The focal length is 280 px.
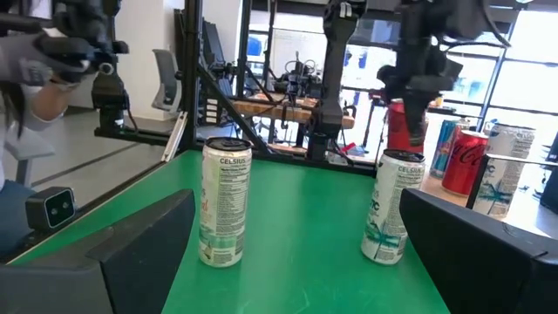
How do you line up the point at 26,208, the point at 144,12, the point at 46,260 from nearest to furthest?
the point at 46,260 < the point at 26,208 < the point at 144,12

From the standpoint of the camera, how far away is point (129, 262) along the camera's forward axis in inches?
2.55

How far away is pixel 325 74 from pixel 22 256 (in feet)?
2.17

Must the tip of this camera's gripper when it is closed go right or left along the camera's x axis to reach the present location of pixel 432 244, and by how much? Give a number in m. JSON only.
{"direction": "right", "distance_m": 0.039}

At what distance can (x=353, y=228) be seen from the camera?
0.51 metres

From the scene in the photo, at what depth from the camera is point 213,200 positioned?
0.33 m

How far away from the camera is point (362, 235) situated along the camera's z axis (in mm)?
492

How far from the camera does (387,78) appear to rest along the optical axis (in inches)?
21.02

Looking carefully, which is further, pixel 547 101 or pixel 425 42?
pixel 547 101

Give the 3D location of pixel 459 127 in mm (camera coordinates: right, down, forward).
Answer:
(369, -60, 573)

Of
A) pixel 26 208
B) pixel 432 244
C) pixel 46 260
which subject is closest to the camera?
pixel 46 260

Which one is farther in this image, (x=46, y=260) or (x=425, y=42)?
(x=425, y=42)

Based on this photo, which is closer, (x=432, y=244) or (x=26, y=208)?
(x=432, y=244)

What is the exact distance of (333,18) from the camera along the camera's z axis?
662 millimetres

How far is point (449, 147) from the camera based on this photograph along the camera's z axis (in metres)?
0.64

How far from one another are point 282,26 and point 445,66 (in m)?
3.36

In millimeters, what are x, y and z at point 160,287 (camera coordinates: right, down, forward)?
(-33, 37, 80)

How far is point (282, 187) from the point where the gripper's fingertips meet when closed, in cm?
54.9

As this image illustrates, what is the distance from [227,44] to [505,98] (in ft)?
12.09

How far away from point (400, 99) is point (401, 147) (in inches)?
3.57

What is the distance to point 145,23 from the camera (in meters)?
3.40

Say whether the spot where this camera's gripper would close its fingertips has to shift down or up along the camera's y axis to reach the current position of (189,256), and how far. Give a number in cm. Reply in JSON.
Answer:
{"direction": "down", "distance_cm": 11.6}

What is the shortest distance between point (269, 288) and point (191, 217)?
0.28 metres

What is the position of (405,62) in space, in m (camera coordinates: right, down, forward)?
(0.215, -0.159, 0.473)

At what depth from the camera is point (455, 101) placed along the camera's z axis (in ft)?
12.47

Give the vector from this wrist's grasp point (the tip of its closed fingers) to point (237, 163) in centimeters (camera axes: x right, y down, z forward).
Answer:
(-5.6, -1.1, 21.2)

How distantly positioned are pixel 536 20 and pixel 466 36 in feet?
14.53
